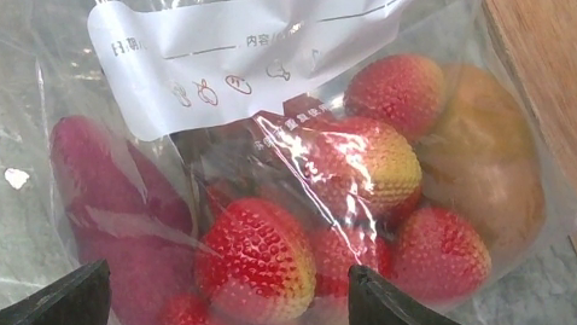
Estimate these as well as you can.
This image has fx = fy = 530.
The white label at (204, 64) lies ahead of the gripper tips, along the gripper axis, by 6 centimetres.
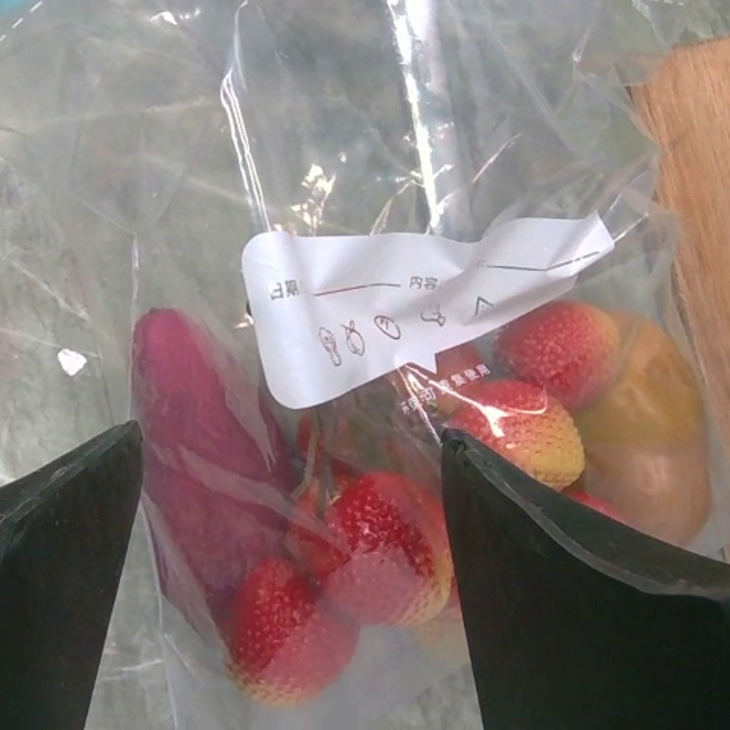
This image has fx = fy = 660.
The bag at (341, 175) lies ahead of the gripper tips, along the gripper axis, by 14 centimetres.
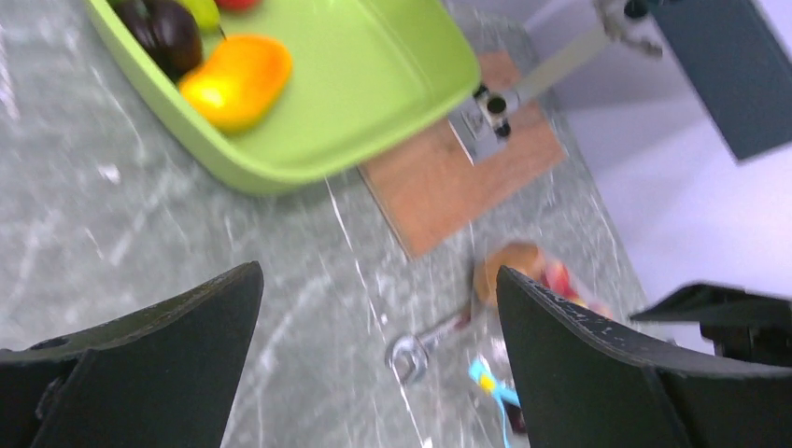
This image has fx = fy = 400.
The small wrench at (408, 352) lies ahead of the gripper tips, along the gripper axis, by 7 centimetres.
